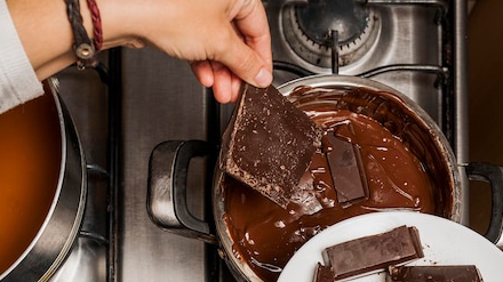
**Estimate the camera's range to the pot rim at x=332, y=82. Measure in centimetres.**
Approx. 71.8 centimetres.

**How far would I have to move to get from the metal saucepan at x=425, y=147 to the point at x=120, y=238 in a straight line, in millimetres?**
Approx. 254 millimetres.

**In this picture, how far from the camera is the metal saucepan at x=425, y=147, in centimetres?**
Approx. 73.3 centimetres.

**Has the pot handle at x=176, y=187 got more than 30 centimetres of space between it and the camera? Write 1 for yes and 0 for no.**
1

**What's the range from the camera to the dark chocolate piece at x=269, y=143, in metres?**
Approx. 0.689 metres.

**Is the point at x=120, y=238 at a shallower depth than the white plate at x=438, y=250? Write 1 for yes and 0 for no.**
0

